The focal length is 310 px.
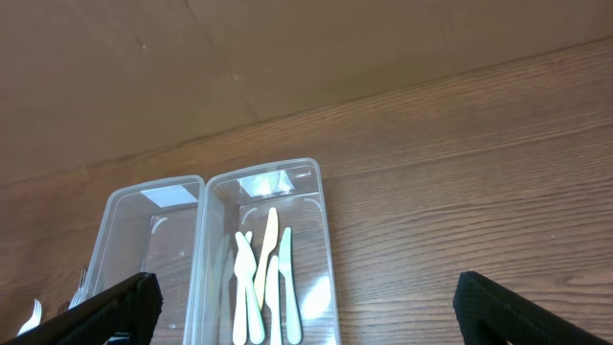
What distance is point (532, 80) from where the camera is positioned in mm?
543

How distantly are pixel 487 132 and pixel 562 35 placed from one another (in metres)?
0.22

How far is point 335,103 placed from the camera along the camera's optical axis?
63.3cm

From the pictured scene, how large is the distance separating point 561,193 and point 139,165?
78.8 centimetres

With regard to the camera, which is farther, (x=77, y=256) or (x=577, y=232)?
(x=77, y=256)

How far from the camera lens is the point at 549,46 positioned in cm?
54.9

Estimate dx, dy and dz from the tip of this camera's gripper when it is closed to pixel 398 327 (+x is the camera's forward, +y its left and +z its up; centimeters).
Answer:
(32.4, -12.9, -17.6)

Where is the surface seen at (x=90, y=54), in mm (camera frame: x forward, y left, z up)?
(484, 335, 184)

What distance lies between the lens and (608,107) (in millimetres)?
484

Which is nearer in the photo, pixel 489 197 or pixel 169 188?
pixel 489 197

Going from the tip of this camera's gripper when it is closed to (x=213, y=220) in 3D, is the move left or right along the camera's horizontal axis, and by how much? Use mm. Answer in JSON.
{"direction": "left", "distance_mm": 143}

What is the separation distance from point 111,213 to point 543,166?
27.50 inches

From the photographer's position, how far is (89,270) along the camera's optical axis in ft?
1.56

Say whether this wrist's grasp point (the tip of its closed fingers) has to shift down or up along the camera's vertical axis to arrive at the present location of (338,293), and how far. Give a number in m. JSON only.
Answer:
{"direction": "down", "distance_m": 0.146}

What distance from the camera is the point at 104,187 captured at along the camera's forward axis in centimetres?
69.5

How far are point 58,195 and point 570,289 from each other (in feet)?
3.20

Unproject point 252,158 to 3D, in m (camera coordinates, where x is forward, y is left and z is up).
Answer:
(0.623, 0.102, 0.026)

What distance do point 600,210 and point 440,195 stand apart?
0.20 meters

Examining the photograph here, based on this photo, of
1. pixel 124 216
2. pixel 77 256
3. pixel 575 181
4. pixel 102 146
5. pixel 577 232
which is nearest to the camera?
pixel 577 232

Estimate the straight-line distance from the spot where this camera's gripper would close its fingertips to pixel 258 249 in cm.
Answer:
44.3

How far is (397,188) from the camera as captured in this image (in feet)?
1.68

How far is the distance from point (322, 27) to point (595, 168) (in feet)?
1.48

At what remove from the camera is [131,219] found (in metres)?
0.56

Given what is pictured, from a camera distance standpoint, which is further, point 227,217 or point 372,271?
point 227,217

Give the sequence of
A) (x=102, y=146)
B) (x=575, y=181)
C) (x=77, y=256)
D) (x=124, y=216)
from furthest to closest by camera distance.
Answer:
(x=102, y=146)
(x=77, y=256)
(x=124, y=216)
(x=575, y=181)

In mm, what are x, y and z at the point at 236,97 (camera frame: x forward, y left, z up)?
(594, 129, 142)

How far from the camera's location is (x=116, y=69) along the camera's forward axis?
0.51m
